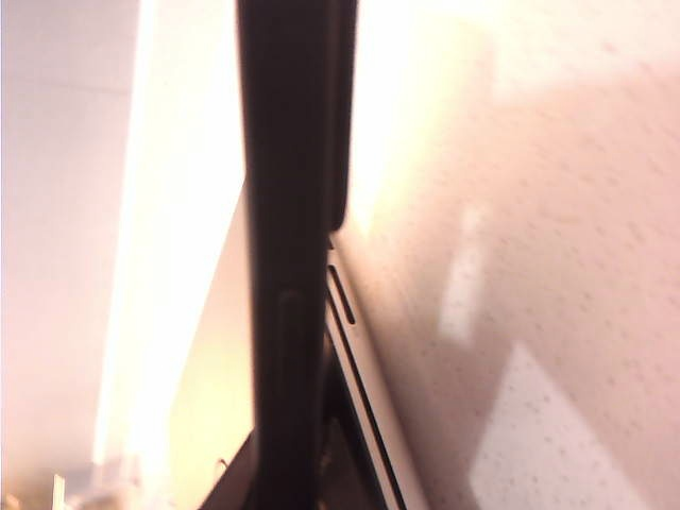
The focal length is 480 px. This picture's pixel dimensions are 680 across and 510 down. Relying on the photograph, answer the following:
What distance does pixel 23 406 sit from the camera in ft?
2.315

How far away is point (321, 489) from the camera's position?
0.252ft

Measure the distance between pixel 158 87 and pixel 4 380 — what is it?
0.497 m

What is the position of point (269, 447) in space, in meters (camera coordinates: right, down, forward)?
(-0.011, 0.028, 0.070)

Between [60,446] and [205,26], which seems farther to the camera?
[60,446]

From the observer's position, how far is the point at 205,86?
293 millimetres

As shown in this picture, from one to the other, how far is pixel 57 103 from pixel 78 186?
0.087 m

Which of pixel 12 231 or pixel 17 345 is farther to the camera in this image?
pixel 17 345

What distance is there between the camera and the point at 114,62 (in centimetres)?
35.3

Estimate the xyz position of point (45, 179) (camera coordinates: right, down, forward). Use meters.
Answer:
(-0.257, -0.063, 0.414)

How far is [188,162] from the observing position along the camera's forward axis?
33.0 cm

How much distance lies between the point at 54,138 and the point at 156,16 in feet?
0.449

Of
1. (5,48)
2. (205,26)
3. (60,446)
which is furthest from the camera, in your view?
(60,446)

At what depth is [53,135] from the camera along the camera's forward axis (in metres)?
0.385

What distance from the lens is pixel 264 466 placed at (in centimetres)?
7.2

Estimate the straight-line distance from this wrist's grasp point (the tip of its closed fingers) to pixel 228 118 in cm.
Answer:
20.7

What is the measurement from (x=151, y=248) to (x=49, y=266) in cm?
14.5

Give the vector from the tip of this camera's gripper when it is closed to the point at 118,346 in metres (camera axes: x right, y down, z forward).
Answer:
(-0.277, 0.080, 0.513)

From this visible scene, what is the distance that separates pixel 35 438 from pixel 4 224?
1.754 ft

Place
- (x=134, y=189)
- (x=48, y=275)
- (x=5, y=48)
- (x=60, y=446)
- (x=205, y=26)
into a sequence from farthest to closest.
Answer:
(x=60, y=446)
(x=48, y=275)
(x=134, y=189)
(x=5, y=48)
(x=205, y=26)

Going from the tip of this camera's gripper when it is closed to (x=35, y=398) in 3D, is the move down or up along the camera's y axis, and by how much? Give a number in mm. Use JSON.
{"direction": "down", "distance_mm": 172}

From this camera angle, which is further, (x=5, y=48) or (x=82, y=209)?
(x=82, y=209)

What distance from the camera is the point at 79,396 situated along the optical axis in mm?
735

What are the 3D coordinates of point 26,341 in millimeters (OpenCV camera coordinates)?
(-385, 106, 584)

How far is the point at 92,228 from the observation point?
47.6 cm

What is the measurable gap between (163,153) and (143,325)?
0.179 m
